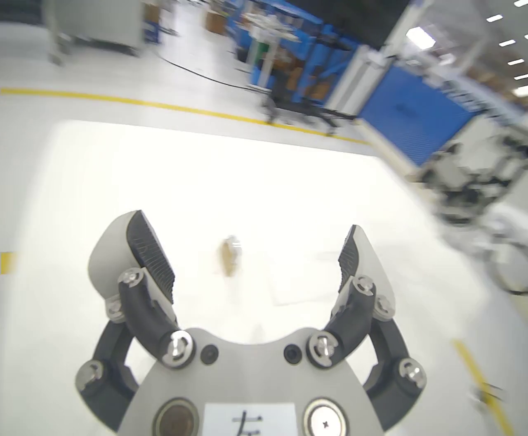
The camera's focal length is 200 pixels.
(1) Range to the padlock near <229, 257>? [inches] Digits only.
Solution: 10.7
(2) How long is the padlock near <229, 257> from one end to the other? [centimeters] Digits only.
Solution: 6.1
